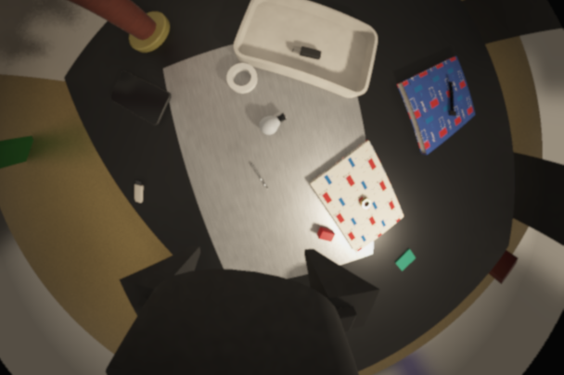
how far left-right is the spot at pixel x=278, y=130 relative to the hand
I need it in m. 0.031m to the right.
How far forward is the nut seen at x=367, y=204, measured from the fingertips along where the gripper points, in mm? 233mm.
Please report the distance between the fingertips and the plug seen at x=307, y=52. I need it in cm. 32.6cm.
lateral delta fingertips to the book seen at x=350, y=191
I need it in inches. 6.7in to the right.
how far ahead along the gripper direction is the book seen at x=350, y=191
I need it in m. 0.237m.
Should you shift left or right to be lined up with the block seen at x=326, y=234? Right.
